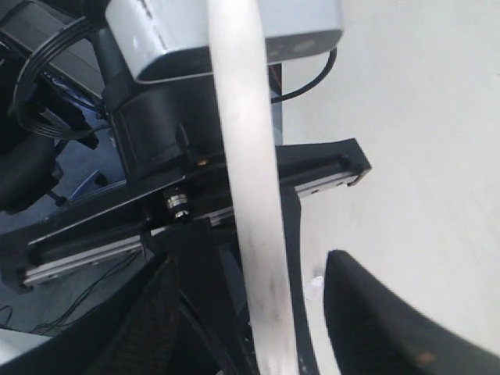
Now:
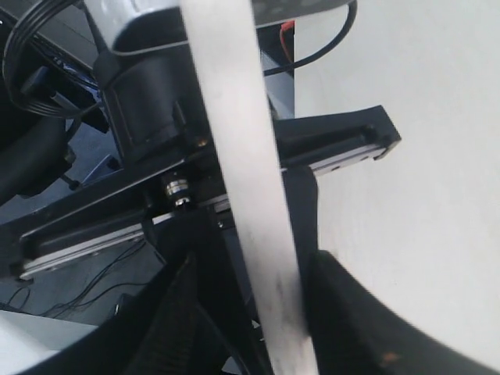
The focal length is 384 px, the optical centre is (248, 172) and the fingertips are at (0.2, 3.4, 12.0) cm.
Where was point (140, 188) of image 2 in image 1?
[140, 202]
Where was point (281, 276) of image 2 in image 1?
[274, 278]
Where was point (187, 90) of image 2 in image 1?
[192, 116]
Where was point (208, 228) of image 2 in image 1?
[205, 238]
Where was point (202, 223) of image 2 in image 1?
[199, 233]
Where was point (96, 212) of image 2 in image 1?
[98, 224]
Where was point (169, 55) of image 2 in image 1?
[175, 85]
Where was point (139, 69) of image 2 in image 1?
[147, 96]
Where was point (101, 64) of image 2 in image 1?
[112, 90]
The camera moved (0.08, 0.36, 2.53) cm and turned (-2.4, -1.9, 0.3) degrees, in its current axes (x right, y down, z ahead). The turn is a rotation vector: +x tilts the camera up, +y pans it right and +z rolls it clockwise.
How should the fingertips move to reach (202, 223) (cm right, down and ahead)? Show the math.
Same point in image 1: (199, 233)
Lens distortion: small
Without the rotation = (199, 233) rotated by (2.4, 1.9, -0.3) degrees = (212, 217)
Disparity in x = 212 − 202 = 10 px
Pixels from centre = 212 − 248 = -36 px
Depth = (focal length × move right − pixels from centre × move ahead) / disparity = (384 × 0.08 − (-36) × 2.53) / 10 = (30.72 − (-91.08)) / 10 = 121.8 / 10 = 12.2 cm
Right of the camera = (x − centre x) × depth / focal length = (202 − 248) × 12.2 / 384 = -1.5 cm
Down from the camera = (y − centre y) × depth / focal length = (223 − 172) × 12.2 / 384 = 1.6 cm
From the fingertips = (right, down, depth) − fingertips = (-1.5, 1.6, 12.2) − (0.2, 3.4, 12.0) = (-1.7, -1.8, 0.2) cm
If I closed now, would that point be between the fingertips? maybe
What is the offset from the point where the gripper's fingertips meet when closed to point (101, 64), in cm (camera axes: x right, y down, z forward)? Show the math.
Same point in image 1: (112, 90)
Lens distortion: small
Without the rotation = (112, 90) rotated by (2.4, 1.9, -0.3) degrees = (124, 75)
Disparity in x = 124 − 101 = 23 px
Pixels from centre = 124 − 248 = -124 px
Depth = (focal length × move right − pixels from centre × move ahead) / disparity = (384 × 0.08 − (-124) × 2.53) / 23 = (30.72 − (-313.72)) / 23 = 344.44 / 23 = 15.0 cm
Right of the camera = (x − centre x) × depth / focal length = (101 − 248) × 15.0 / 384 = -5.7 cm
Down from the camera = (y − centre y) × depth / focal length = (64 − 172) × 15.0 / 384 = -4.2 cm
From the fingertips = (right, down, depth) − fingertips = (-5.7, -4.2, 15.0) − (0.2, 3.4, 12.0) = (-5.9, -7.6, 3.0) cm
If I closed now, would that point be between the fingertips? no
